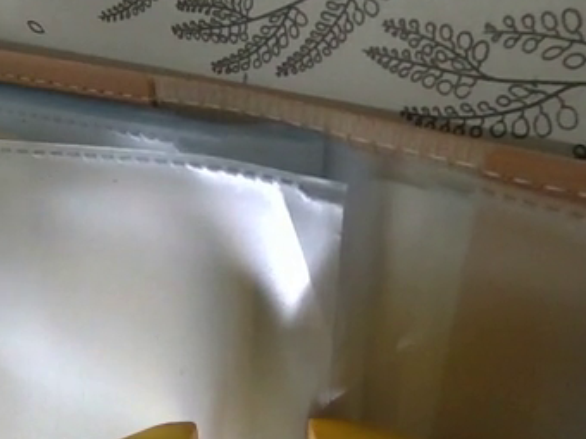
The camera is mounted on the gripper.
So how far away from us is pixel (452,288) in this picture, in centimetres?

8.1 cm

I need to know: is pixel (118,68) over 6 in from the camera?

no

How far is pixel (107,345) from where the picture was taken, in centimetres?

10.7 cm

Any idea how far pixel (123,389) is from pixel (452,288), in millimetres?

58 mm

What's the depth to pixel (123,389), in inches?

4.3 in

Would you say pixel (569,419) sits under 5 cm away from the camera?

no

